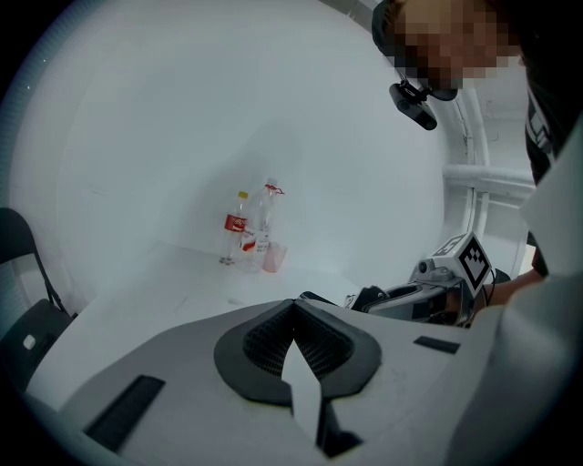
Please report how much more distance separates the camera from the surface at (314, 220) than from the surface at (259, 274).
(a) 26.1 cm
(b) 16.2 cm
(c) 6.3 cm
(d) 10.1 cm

d

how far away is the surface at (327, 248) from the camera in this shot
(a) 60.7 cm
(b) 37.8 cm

a

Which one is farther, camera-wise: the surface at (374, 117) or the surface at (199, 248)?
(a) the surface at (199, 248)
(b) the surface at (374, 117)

b

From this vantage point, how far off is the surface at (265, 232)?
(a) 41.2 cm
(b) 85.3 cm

a

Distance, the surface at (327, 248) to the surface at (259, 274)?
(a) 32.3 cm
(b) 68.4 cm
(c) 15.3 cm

a

